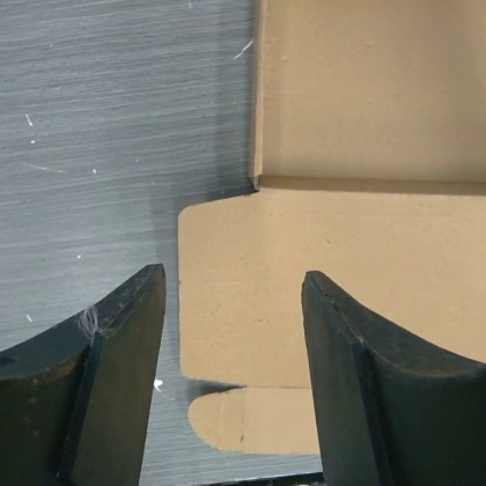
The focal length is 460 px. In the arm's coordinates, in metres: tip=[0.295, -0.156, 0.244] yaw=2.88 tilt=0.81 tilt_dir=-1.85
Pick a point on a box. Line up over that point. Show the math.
Box: pixel (432, 70)
Going straight down, the gripper lands at: (225, 226)
Gap right in the image ≈ 0.169 m
Gap up in the image ≈ 0.126 m
Image right, in the arm's axes = (cos(yaw), sin(yaw)) = (cos(2.88), sin(2.88)) = (-0.966, 0.259)
Image up, in the arm's axes = (-sin(yaw), cos(yaw)) = (-0.259, -0.966)
Move = gap right · image right + gap up · image up = 0.169 · (-0.966, 0.259) + 0.126 · (-0.259, -0.966) = (-0.196, -0.078) m
Goal = tip + move = (0.295, -0.156) + (-0.196, -0.078) = (0.099, -0.234) m
Length of the move = √((-0.196)² + (-0.078)²) = 0.211 m
Lined up before moving (within 0.02 m)? 0.211 ≥ 0.02, so no
